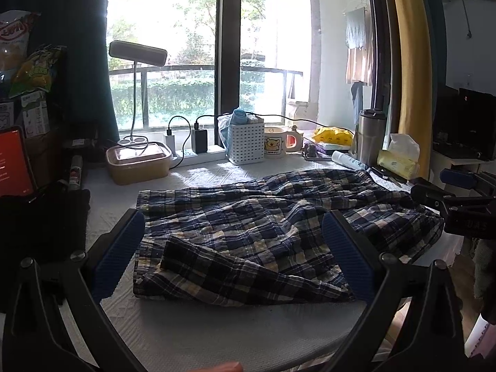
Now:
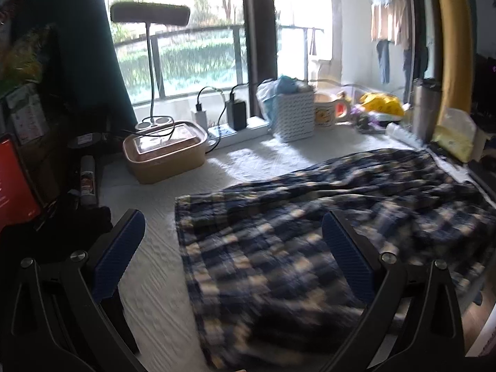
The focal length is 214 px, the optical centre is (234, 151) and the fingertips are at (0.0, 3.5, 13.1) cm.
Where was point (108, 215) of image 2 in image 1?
[88, 196]
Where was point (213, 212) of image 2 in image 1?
[164, 202]
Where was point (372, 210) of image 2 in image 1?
[288, 207]
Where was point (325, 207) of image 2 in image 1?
[249, 205]
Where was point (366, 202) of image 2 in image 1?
[287, 204]
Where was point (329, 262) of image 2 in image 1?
[240, 235]
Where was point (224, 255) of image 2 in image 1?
[166, 230]
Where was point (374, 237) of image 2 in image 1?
[282, 223]
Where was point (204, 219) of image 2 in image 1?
[157, 206]
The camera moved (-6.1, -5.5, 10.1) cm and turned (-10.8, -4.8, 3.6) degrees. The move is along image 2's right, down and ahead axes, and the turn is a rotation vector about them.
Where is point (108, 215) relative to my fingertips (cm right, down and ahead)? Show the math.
In image 1: (88, 196)
Lens distortion: large, but it mostly cancels out here
Corrected for the turn = (88, 196) rotated by (10.8, 4.8, -3.6) degrees = (118, 162)
Parallax in y = 162 - 215 = -53 px
Pixels from centre = 162 - 151 = 11 px
Depth = (focal length * move down - pixels from centre * move ahead) / parallax = (214 * (-5.5) - 11 * 10.1) / (-53) = (-1177 - 111.1) / (-53) = -1288.1 / (-53) = 24.3 cm
Right of the camera ≈ -17.0 cm
Down from the camera ≈ 8.6 cm
From the fingertips = (right, down, depth) - fingertips = (-17.0, 8.6, 24.3) - (0.0, 3.5, 13.1) = (-17.0, 5.1, 11.2) cm
Would the fingertips close on that exact spot? no
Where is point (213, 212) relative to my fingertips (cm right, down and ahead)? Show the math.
In image 1: (164, 202)
Lens distortion: small
Corrected for the turn = (164, 202) rotated by (10.8, 4.8, -3.6) degrees = (187, 164)
Parallax in y = 164 - 212 = -48 px
Pixels from centre = 164 - 151 = 13 px
Depth = (focal length * move down - pixels from centre * move ahead) / parallax = (214 * (-5.5) - 13 * 10.1) / (-48) = (-1177 - 131.3) / (-48) = -1308.3 / (-48) = 27.3 cm
Right of the camera ≈ -2.7 cm
Down from the camera ≈ 8.1 cm
From the fingertips = (right, down, depth) - fingertips = (-2.7, 8.1, 27.3) - (0.0, 3.5, 13.1) = (-2.7, 4.6, 14.2) cm
Would the fingertips close on that exact spot? no
